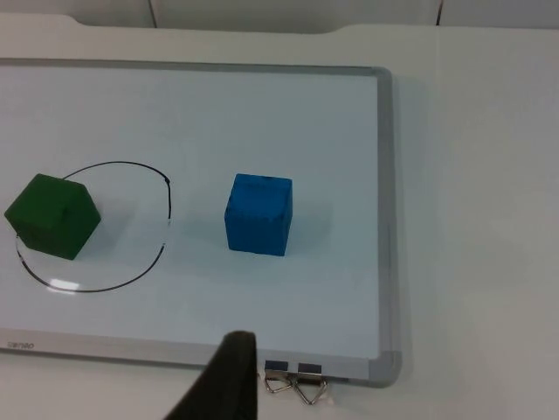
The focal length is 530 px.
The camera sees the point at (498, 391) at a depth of 0.384m.
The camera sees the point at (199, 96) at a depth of 0.618m.
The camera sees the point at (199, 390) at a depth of 0.090m.
